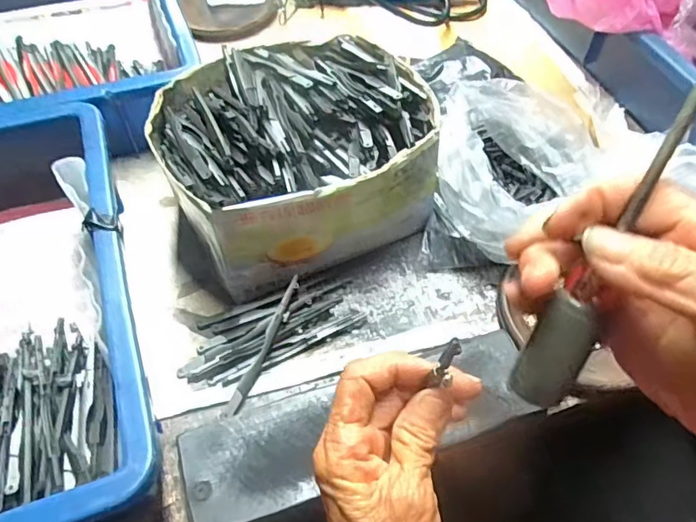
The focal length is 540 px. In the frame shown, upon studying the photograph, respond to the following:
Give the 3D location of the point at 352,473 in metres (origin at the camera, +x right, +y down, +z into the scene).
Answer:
(0.002, 0.091, 0.230)

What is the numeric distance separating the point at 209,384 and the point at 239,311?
5.5 cm

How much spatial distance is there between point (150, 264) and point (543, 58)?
435 millimetres

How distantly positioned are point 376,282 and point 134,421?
193 mm

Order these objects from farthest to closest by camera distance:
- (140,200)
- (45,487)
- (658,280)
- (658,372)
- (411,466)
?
(140,200)
(45,487)
(411,466)
(658,372)
(658,280)

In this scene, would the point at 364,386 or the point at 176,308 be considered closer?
the point at 364,386

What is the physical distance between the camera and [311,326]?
0.366 meters

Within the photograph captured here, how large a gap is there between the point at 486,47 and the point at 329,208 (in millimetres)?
374

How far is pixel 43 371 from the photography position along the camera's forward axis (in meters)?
0.320

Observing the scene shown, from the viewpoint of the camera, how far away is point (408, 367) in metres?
0.248

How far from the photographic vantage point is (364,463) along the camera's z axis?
9.22 inches

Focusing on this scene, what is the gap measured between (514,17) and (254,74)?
0.367 metres

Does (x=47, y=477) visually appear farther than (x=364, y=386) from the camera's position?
Yes

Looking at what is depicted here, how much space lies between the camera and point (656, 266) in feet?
0.599

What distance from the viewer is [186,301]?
0.379 m

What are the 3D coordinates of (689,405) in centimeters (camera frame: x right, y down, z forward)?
(12.6, 5.3, 19.8)

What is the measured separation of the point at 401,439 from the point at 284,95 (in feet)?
0.757

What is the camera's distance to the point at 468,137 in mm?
381

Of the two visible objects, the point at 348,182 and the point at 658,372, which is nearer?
the point at 658,372

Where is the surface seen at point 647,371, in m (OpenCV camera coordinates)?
(0.117, 0.043, 0.210)

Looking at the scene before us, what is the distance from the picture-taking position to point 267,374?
13.85 inches

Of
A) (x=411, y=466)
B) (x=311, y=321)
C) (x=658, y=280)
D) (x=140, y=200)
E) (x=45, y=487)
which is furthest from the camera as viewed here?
(x=140, y=200)

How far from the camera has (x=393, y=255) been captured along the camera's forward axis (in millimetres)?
403
